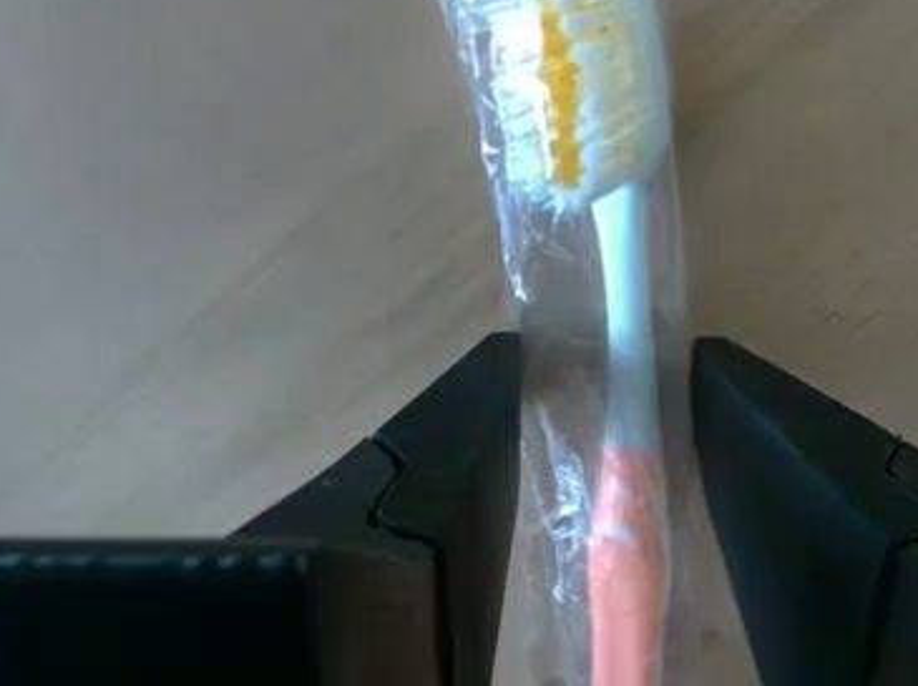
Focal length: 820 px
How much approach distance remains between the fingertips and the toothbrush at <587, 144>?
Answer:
0.5 cm
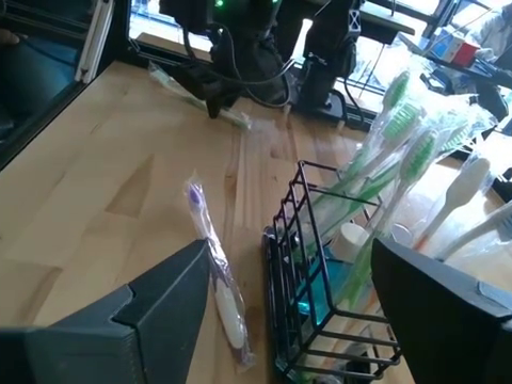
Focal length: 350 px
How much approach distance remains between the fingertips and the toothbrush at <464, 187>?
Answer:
8.8 cm
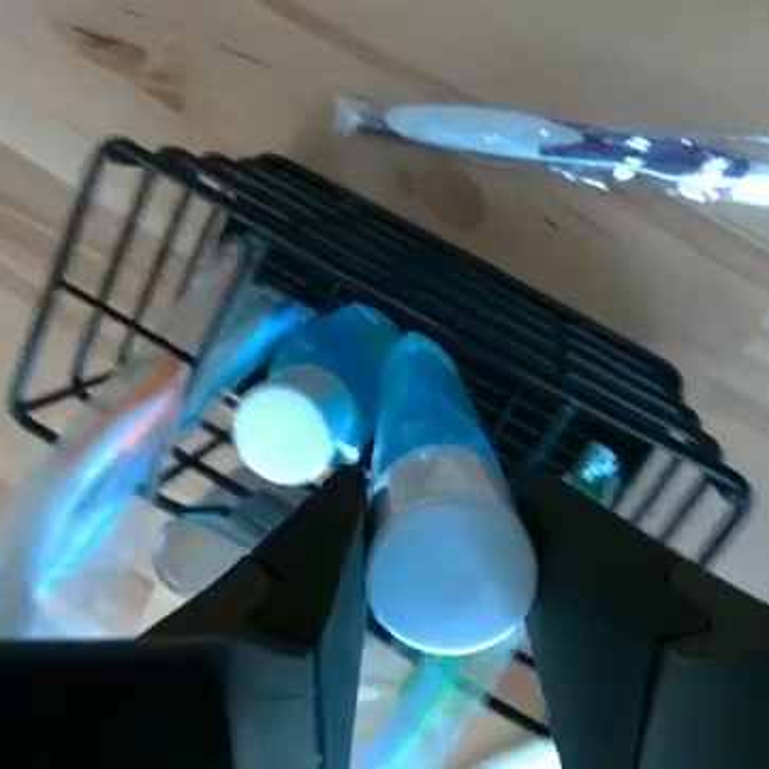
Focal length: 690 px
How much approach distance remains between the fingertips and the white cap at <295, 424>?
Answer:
2.8 cm
